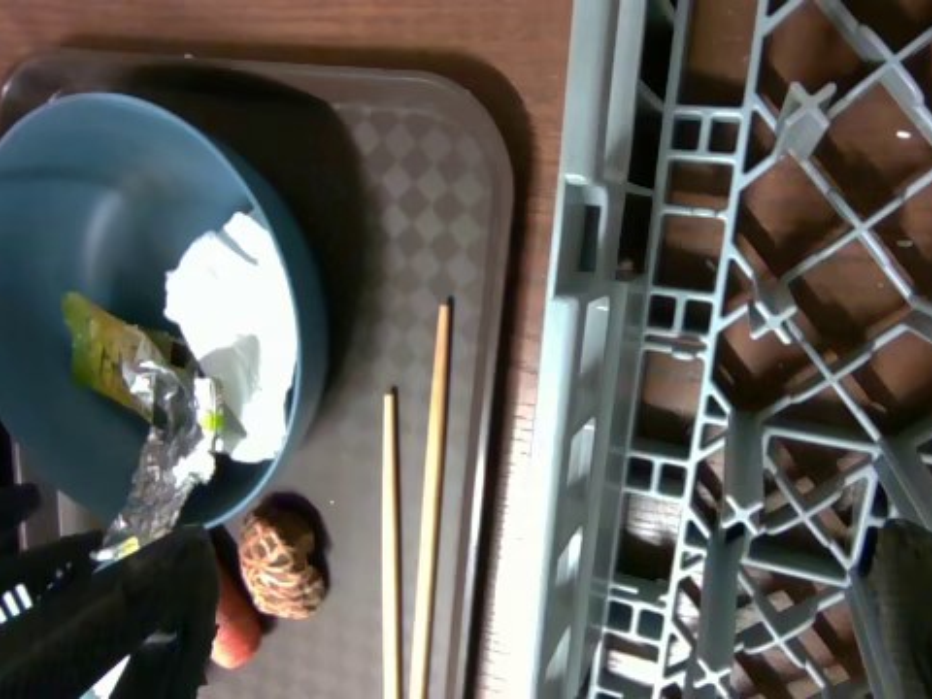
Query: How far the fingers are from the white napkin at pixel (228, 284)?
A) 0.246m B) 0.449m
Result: A) 0.246m
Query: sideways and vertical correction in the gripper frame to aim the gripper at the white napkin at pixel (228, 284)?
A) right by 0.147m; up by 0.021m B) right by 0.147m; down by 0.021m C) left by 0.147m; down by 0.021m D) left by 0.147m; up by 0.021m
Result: C) left by 0.147m; down by 0.021m
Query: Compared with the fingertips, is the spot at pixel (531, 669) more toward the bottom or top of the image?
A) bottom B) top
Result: A) bottom
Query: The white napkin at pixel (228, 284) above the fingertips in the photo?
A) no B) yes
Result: B) yes
